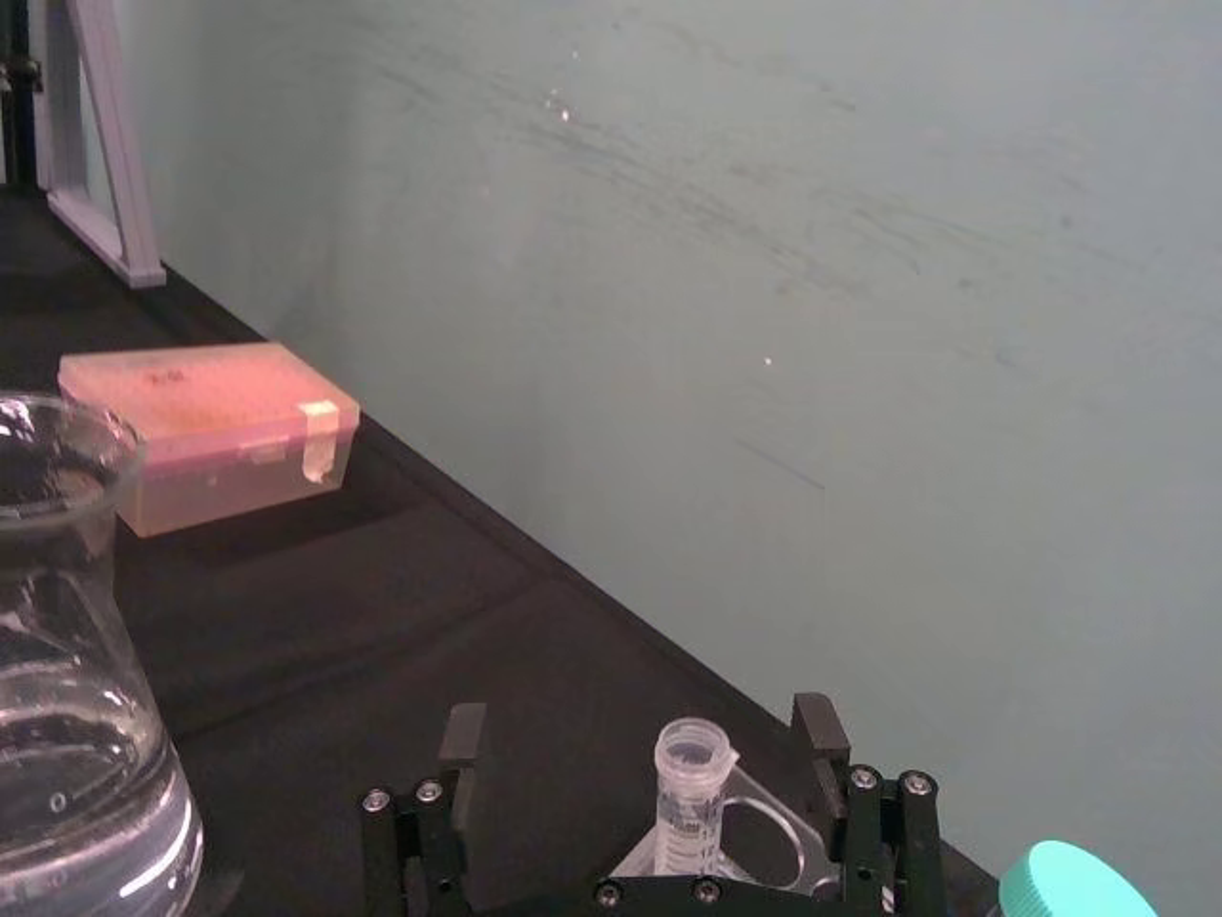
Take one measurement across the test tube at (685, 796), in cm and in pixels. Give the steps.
True size ≈ 1.6 cm
Edges: (657, 796), (724, 796)
Apparent size = 724 - 657 = 67 px
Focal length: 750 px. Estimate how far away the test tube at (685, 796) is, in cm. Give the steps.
Distance from the camera = focal length · true size / apparent size = 750 · 1.6 / 67 = 17.9 cm
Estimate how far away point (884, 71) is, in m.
0.601
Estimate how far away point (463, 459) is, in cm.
96.7
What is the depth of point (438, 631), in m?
0.366
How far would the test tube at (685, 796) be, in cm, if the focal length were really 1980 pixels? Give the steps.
Distance from the camera = focal length · true size / apparent size = 1980 · 1.6 / 67 = 47.3 cm
